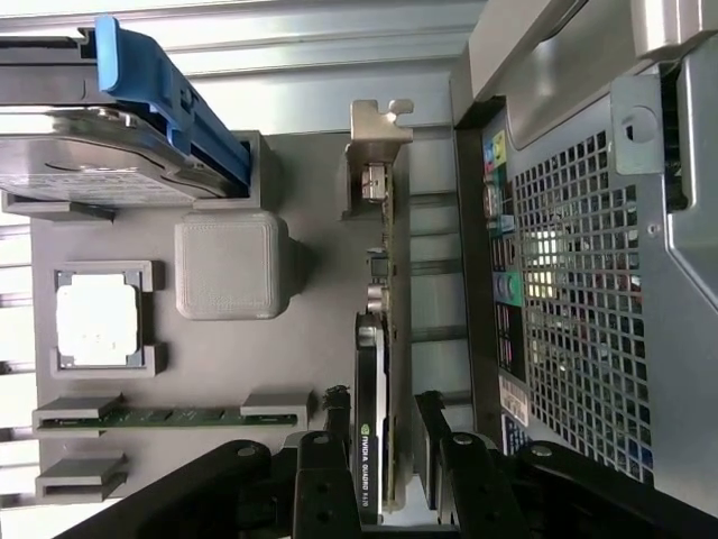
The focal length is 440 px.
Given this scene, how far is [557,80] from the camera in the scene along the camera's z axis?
0.630 feet

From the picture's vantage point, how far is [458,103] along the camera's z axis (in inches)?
9.15

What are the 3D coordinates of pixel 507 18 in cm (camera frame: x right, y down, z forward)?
(5.4, -9.3, 15.8)

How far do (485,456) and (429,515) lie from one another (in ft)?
0.657

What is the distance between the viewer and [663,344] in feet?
0.371

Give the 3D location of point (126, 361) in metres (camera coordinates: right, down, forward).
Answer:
(-0.128, 0.047, 0.242)

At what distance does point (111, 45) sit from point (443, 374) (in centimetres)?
22.7

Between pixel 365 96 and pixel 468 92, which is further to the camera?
pixel 365 96

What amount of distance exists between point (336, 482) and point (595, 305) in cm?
10.6

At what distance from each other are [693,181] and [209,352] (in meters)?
0.235

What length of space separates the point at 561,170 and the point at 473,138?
9.2 centimetres

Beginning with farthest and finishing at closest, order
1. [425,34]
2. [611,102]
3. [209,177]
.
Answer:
1. [425,34]
2. [209,177]
3. [611,102]

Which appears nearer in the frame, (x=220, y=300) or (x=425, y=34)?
(x=220, y=300)

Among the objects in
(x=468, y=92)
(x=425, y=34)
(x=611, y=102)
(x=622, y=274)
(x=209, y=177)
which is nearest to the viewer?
(x=611, y=102)

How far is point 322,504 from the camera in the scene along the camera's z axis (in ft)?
0.261

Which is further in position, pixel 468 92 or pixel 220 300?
pixel 468 92

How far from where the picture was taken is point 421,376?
0.264 m

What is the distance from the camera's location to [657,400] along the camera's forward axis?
11.7cm

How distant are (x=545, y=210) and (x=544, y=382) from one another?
73mm

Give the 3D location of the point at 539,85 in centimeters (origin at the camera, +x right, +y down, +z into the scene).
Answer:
(8.2, -8.6, 19.8)

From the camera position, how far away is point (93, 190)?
0.622ft

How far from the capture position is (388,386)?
0.599 feet

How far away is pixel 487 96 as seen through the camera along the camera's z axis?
0.201 meters
